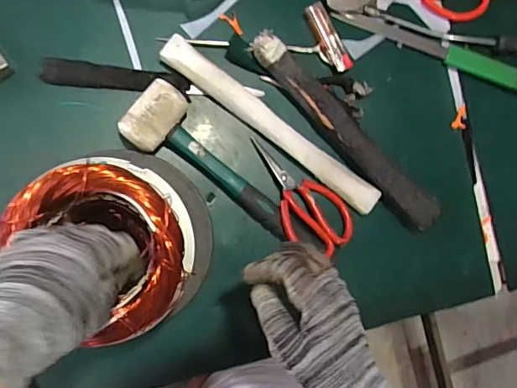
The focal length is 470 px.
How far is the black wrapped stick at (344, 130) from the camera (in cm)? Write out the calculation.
Edge pixels: (253, 39), (432, 223)
Actual size ≈ 30.4 cm
Size in the image = √((432 − 253)² + (223 − 39)²) = 257 px
Depth = focal length × actual size ÷ size in the image = 470 × 30.4 ÷ 257 = 55.6 cm
